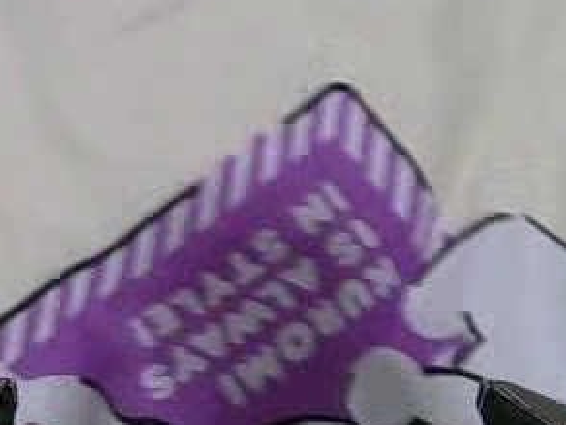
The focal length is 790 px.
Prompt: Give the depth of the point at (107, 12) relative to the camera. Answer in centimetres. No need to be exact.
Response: 21 centimetres.

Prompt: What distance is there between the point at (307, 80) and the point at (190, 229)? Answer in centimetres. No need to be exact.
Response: 5 centimetres.

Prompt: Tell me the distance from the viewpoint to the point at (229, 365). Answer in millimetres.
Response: 205 millimetres.

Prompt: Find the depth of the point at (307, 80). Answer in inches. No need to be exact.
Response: 9 inches.

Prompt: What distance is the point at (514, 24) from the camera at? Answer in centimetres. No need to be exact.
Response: 24 centimetres.

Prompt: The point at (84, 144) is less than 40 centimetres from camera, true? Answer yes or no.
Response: Yes.

